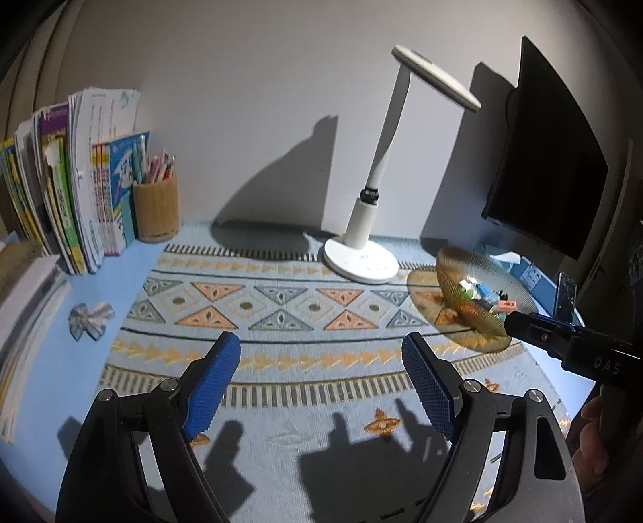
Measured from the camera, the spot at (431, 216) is 58.4 cm away.
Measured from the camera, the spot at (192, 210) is 46.8 cm away.
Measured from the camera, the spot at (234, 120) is 38.6 cm away.
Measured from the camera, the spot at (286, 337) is 30.3 cm away.
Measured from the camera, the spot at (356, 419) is 22.4 cm away.
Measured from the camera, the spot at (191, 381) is 7.3 cm away.
